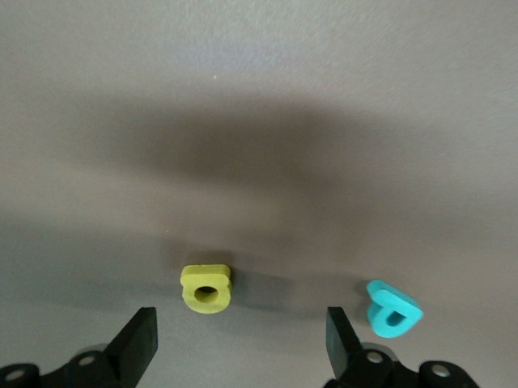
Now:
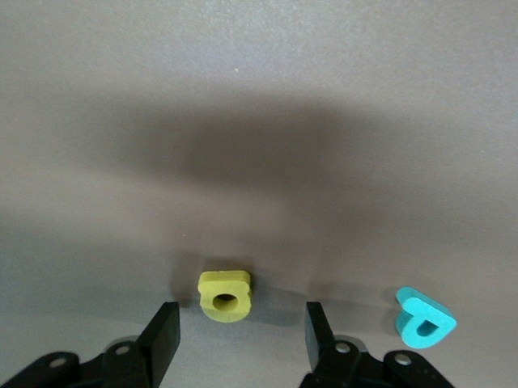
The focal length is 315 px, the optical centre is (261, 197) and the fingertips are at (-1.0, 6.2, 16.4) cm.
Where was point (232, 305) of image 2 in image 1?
[212, 297]
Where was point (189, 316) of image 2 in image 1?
[173, 308]
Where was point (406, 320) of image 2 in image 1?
[376, 311]
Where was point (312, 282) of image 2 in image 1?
[289, 275]
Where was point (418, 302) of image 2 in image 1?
[387, 294]
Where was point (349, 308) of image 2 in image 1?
[321, 298]
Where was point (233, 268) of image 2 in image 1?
[214, 262]
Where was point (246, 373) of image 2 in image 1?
[228, 362]
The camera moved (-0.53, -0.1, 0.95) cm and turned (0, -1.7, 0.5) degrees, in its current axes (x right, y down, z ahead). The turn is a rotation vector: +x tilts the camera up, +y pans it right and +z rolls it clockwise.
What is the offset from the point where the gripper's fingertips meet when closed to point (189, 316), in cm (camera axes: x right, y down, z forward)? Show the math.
Same point in image 1: (173, 308)
Lens distortion: small
With the camera's turn undone = (173, 308) rotated by (0, 1.7, -0.5) degrees = (184, 308)
Parallax in y = 308 - 316 = -8 px, too small to triangulate
Estimated depth ~ 15.7 cm
Right of the camera = (x - centre x) * depth / focal length = (189 - 261) * 15.7 / 315 = -3.6 cm
Down from the camera = (y - centre y) * depth / focal length = (316 - 197) * 15.7 / 315 = 5.9 cm
Offset = (right, down, depth) - fingertips = (-3.6, 5.9, 15.7) - (-1.0, 6.2, 16.4) = (-2.6, -0.3, -0.7) cm
Would the fingertips close on that exact spot? maybe
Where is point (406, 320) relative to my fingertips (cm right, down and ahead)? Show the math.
Same point in image 1: (376, 311)
Lens distortion: small
With the camera's turn undone = (376, 311) rotated by (0, 1.7, -0.5) degrees = (388, 311)
Parallax in x = 388 - 406 = -18 px
Pixels from centre = 388 - 261 = 127 px
Depth = (focal length * move right - pixels from centre * move ahead) / parallax = (315 * (-0.53) - 127 * 0.95) / (-18) = (-166.95 - 120.65) / (-18) = -287.6 / (-18) = 16.0 cm
Right of the camera = (x - centre x) * depth / focal length = (406 - 261) * 16.0 / 315 = 7.4 cm
Down from the camera = (y - centre y) * depth / focal length = (320 - 197) * 16.0 / 315 = 6.2 cm
Offset = (right, down, depth) - fingertips = (7.4, 6.2, 16.0) - (-1.0, 6.2, 16.4) = (8.4, 0.0, -0.4) cm
Would the fingertips close on that exact spot? no
